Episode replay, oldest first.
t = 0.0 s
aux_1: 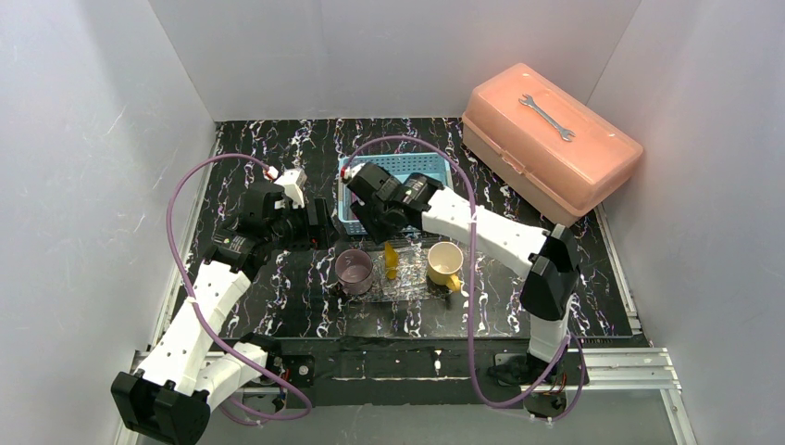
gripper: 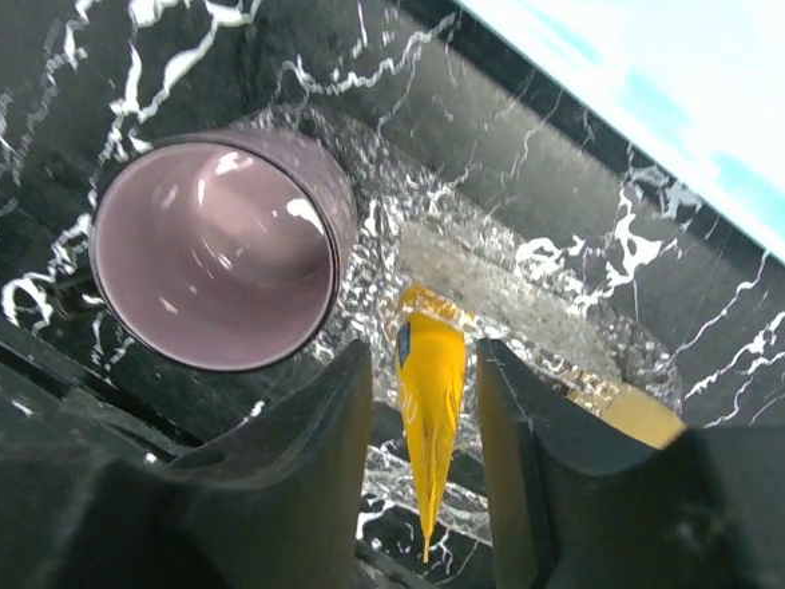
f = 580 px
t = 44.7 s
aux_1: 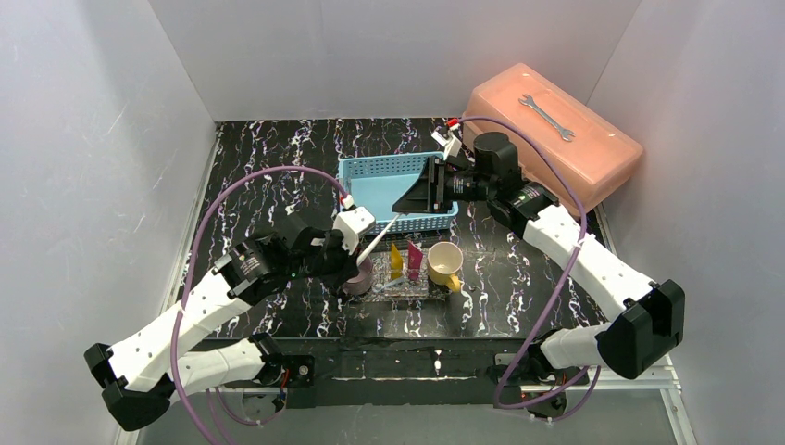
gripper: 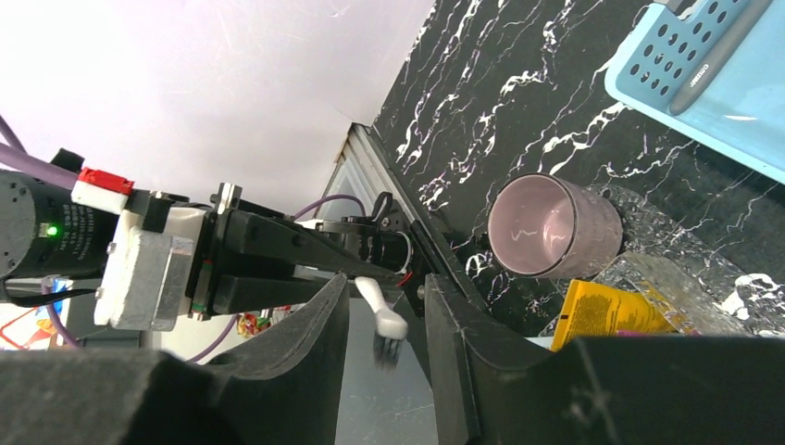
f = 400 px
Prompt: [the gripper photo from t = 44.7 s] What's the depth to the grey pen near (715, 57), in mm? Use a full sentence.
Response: The scene depth at the grey pen near (715, 57) is 312 mm.

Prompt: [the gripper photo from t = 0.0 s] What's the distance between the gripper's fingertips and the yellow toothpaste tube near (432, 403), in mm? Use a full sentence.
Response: The gap between the jaw tips and the yellow toothpaste tube near (432, 403) is about 45 mm.

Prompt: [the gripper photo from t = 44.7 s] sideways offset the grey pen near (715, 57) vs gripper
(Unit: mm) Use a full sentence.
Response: The sideways correction needed to align the end effector with the grey pen near (715, 57) is 264 mm to the right.

